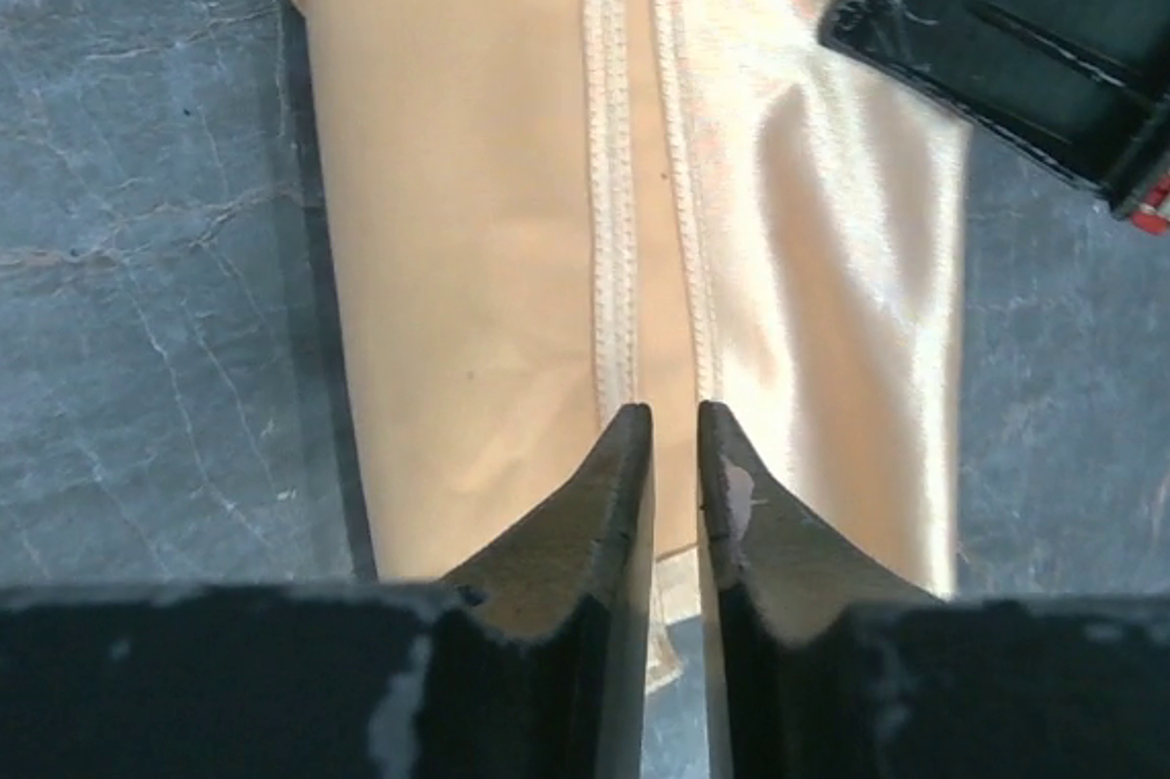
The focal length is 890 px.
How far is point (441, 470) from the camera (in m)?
0.19
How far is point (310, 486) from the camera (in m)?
0.19
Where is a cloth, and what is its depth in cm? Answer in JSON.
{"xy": [642, 191], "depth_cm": 21.0}
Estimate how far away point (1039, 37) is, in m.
0.21
